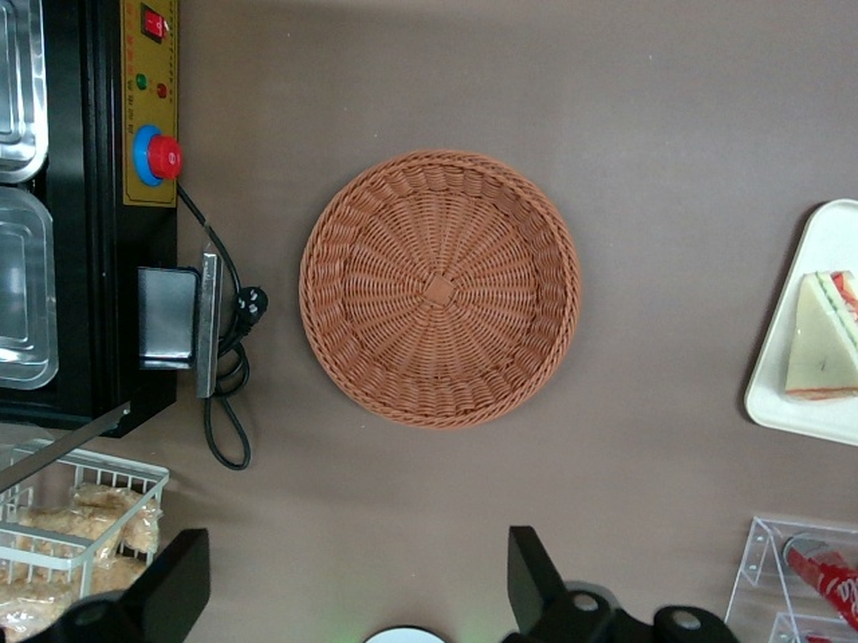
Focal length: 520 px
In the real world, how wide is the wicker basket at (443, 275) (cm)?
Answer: 29.0 centimetres
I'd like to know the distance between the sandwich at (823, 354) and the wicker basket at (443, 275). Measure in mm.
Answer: 415 millimetres
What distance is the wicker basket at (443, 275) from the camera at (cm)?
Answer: 57.3 centimetres
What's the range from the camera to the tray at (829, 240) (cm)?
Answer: 56.8 centimetres
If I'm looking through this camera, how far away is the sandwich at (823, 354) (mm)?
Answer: 550 millimetres
